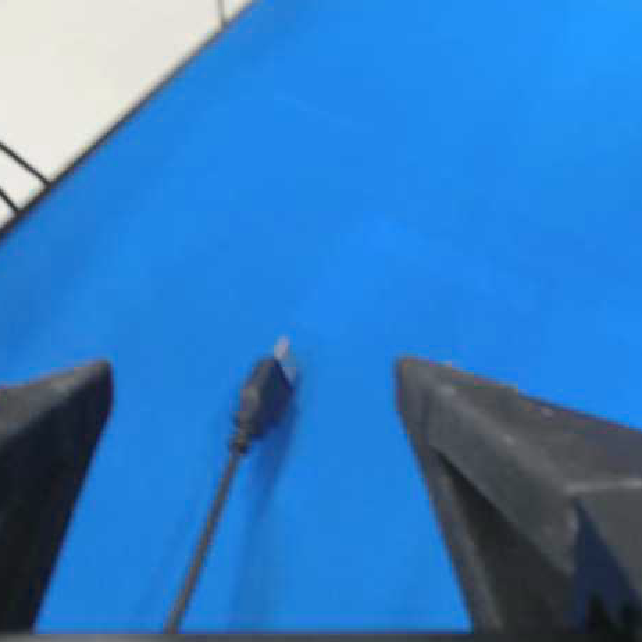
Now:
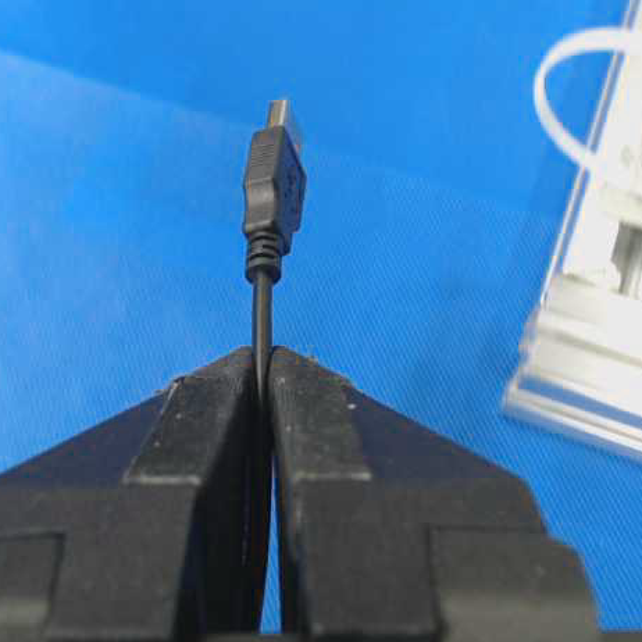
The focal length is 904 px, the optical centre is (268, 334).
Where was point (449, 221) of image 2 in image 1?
out of view
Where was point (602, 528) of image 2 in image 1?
out of view
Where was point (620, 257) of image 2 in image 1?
out of view
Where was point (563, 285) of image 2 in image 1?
out of view
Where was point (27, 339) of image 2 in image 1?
out of view
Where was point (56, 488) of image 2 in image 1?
on the gripper
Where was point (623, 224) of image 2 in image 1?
out of view
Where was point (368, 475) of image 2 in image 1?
on the gripper
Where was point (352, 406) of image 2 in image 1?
on the gripper
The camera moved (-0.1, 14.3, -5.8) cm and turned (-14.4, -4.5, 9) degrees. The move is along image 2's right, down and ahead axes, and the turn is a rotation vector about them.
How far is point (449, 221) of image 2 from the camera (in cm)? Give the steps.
Match in image 1: out of view, so can't triangulate
Depth ≈ 25.9 cm
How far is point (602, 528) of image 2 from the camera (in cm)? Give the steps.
Match in image 1: out of view, so can't triangulate
Depth ≈ 21.8 cm
